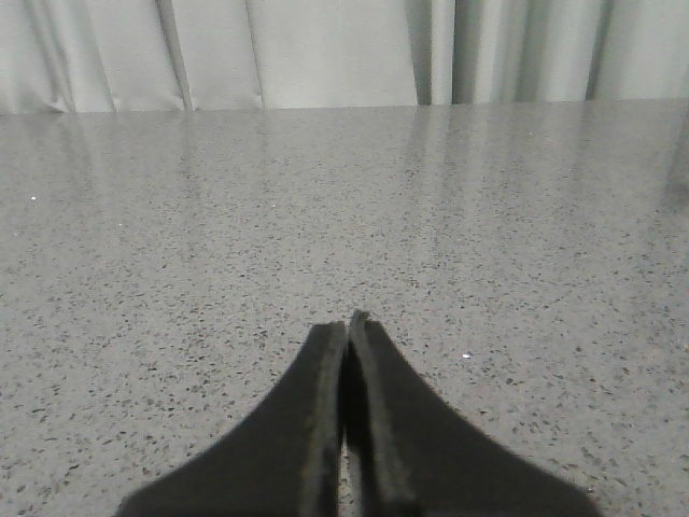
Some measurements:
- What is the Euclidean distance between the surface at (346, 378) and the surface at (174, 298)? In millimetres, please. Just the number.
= 191
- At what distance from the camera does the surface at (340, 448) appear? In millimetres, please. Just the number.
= 100
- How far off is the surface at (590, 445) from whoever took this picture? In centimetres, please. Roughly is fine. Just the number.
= 19
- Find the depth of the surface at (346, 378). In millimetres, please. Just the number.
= 108
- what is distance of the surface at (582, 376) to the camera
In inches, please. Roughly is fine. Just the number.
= 9
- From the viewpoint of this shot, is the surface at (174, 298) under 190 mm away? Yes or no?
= No
